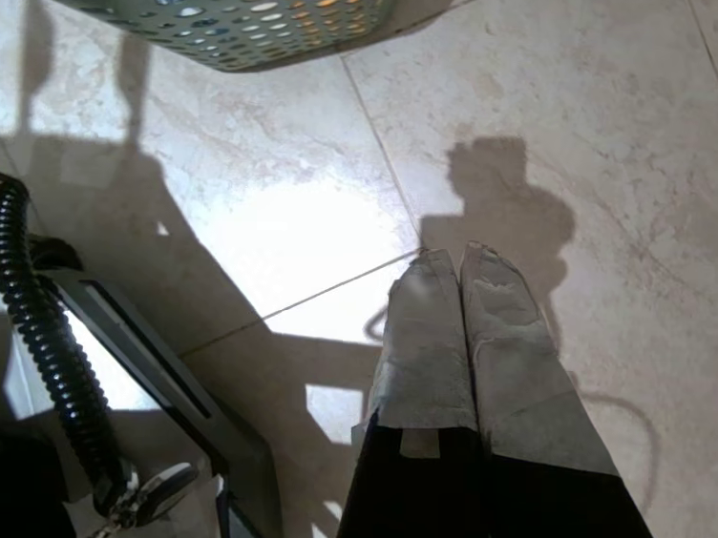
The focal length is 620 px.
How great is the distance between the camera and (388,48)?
0.593 metres

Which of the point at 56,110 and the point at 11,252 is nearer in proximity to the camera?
the point at 11,252

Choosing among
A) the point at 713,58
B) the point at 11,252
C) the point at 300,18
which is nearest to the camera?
the point at 11,252

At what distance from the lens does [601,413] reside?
0.611m

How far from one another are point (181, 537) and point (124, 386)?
0.099 meters

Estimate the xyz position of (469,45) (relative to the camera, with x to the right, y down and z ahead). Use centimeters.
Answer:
(10.6, -21.4, 58.8)

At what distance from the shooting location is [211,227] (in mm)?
612

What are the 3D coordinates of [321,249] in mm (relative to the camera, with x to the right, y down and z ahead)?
(-36, -19, 609)

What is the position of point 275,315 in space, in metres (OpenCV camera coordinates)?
(-0.081, 0.046, 0.614)

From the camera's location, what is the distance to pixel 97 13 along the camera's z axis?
339mm

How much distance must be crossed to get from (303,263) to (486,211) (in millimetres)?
187

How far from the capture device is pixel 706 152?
1.914ft

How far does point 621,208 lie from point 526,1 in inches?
8.61

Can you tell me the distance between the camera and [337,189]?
0.604m

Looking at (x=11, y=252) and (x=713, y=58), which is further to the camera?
(x=713, y=58)

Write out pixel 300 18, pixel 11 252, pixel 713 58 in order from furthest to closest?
pixel 713 58
pixel 300 18
pixel 11 252

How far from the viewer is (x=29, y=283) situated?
0.355 meters

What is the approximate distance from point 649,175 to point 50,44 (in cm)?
58.9

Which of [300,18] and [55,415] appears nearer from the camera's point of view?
[55,415]

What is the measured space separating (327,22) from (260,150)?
6.46 inches

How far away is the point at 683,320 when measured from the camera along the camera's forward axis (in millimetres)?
600

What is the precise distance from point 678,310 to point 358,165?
353mm

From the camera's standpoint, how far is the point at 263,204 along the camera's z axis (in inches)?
23.95
